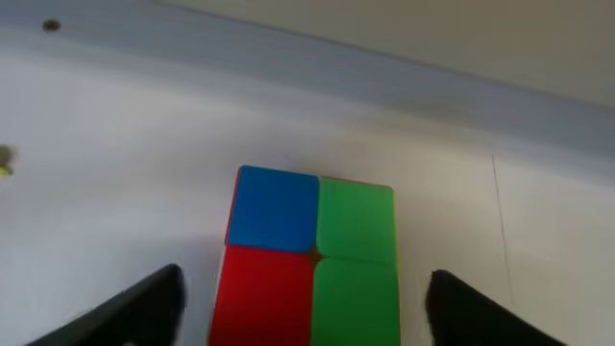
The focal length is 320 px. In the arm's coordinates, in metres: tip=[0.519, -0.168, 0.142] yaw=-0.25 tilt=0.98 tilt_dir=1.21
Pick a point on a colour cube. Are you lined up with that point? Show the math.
Colour cube: at (312, 259)
Spot straight below the gripper: (306, 272)
Error right in the image ≈ 0.000 m
Error up in the image ≈ 0.001 m
Image right, in the arm's axes = (cos(yaw), sin(yaw)) = (cos(-0.25), sin(-0.25)) = (0.969, -0.247)
Image up, in the arm's axes = (-sin(yaw), cos(yaw)) = (0.247, 0.969)
Move = error right × image right + error up × image up = 0.000 × (0.969, -0.247) + 0.001 × (0.247, 0.969) = (0.000, 0.001) m
New position = tip + move = (0.519, -0.168) + (0.000, 0.001) = (0.519, -0.167) m
Distance to move = √(0.000² + 0.001²) = 0.001 m
Lined up (within 0.02 m)? 0.001 < 0.02, so yes
